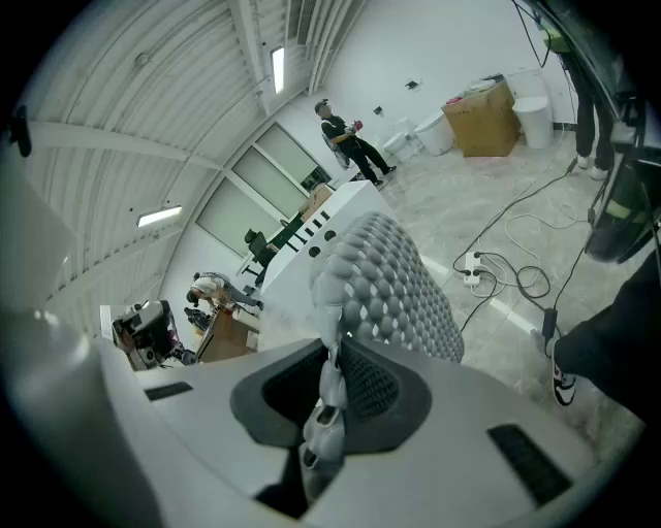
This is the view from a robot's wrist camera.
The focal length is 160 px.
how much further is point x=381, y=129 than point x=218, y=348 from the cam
1.12 m

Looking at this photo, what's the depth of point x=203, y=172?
2.73 m

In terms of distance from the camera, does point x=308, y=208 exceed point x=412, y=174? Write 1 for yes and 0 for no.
1

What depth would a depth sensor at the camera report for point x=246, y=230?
3.90 m

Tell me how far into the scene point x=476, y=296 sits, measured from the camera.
0.68 m

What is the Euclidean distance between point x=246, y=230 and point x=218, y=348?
3.08 m

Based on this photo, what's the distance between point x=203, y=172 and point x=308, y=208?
2.70 m

